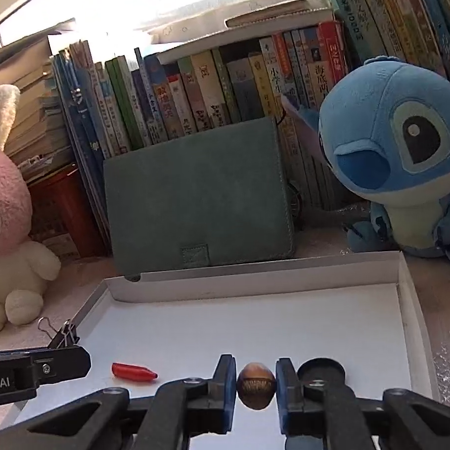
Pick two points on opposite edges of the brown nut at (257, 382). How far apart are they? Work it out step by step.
Physical span ≈ 1.5 cm
Endpoints: (246, 406), (265, 367)
Apparent span = √((265 − 246)² + (406 − 367)²) = 43 px
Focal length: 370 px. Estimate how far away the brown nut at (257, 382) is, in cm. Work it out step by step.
Distance = focal length × physical span / apparent span = 370 × 1.5 / 43 = 12.9 cm
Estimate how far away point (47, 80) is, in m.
0.389
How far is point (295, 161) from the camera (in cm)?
41.7
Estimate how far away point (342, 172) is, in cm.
28.8
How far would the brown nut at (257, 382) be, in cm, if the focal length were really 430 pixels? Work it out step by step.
Distance = focal length × physical span / apparent span = 430 × 1.5 / 43 = 15.0 cm
